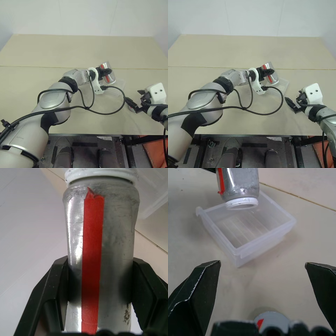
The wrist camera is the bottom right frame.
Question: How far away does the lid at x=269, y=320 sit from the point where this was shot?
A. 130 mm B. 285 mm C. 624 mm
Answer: A

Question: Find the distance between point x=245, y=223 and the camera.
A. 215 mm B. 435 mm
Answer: A

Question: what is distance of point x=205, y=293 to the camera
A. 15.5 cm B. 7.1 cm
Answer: B

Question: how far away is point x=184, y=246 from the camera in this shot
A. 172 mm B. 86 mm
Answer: A

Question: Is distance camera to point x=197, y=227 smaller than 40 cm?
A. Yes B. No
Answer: A

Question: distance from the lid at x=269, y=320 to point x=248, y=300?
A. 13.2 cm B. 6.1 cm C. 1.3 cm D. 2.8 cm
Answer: D

